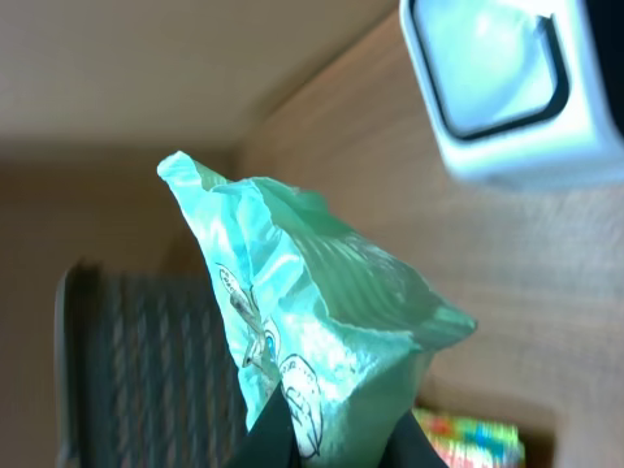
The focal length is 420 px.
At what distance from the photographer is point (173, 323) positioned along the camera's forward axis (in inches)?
19.30

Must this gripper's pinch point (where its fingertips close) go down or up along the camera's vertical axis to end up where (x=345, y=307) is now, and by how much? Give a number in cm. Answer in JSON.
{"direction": "up", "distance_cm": 2.2}

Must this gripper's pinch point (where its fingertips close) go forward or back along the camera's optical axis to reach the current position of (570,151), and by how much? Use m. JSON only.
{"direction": "forward", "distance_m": 0.069}

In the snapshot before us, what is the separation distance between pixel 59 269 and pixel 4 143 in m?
0.245

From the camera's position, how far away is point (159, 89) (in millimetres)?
532

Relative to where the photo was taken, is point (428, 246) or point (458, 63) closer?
point (458, 63)

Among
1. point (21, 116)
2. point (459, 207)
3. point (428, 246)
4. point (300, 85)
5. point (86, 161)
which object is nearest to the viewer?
point (459, 207)

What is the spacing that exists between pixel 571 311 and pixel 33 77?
553mm

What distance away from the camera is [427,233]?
331 mm

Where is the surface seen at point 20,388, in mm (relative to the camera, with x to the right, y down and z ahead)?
(-541, 287, 820)

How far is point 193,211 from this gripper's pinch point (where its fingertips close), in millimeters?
58

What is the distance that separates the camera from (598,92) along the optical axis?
0.493ft

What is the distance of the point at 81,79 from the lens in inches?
19.30

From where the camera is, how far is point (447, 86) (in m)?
0.202

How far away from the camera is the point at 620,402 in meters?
0.201

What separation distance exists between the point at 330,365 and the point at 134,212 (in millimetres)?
908

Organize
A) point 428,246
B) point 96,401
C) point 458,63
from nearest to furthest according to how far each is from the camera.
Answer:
point 458,63
point 428,246
point 96,401

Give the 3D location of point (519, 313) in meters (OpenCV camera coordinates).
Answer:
(0.130, 0.050, 0.255)

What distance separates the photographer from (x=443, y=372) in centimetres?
32.0

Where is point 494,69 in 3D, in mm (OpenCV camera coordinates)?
(80, -72, 177)

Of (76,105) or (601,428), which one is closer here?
(601,428)

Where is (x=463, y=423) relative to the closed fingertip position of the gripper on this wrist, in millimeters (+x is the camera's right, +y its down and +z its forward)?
(101, 100, 197)

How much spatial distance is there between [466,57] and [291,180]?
406 mm

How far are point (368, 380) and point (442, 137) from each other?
0.594 feet

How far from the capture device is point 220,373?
497 millimetres

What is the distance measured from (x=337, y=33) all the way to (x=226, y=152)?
1.631 ft

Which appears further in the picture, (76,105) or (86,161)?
(86,161)
